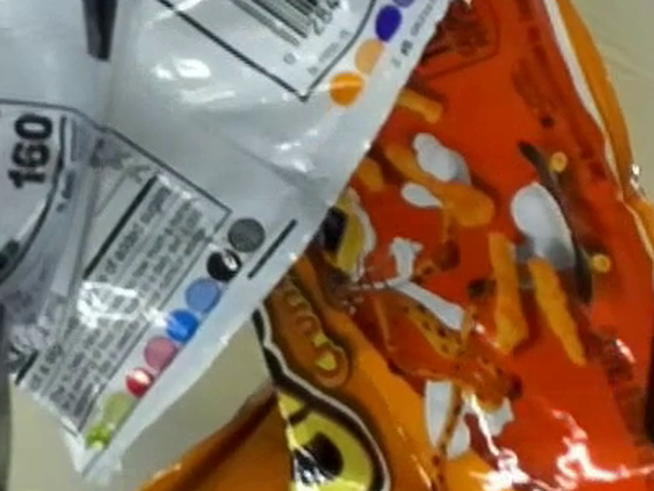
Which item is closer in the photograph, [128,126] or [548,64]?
[128,126]

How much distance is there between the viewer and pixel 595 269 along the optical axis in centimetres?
23.2

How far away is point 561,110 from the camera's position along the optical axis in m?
0.233

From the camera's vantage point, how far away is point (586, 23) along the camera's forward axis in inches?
9.61

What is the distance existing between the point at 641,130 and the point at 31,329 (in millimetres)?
122

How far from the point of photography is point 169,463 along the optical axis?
252 millimetres

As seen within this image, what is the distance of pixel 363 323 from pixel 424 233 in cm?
2.0

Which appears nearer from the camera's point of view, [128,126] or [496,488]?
[128,126]

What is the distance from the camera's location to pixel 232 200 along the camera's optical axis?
7.91 inches

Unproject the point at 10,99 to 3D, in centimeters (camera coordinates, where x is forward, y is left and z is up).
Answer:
(17.4, 4.7, 2.2)

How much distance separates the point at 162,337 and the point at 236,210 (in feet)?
0.084

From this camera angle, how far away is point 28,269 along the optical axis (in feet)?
0.617

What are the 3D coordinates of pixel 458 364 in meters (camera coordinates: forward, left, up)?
(0.228, -0.023, -0.022)

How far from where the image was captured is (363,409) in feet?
0.739

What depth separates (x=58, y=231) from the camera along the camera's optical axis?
7.41 inches
